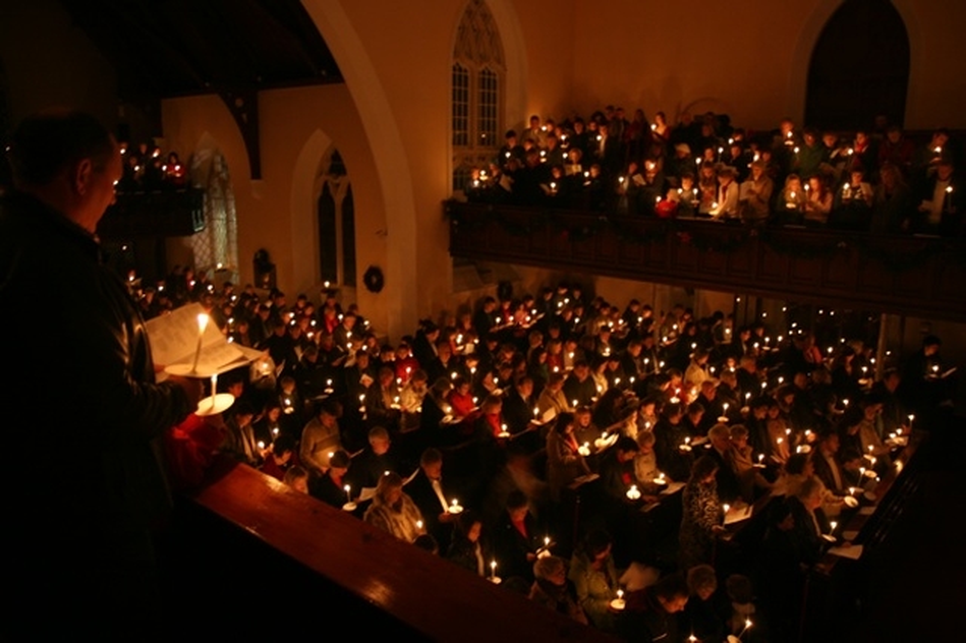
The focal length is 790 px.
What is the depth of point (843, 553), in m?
7.246
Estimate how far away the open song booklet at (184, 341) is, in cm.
240.6
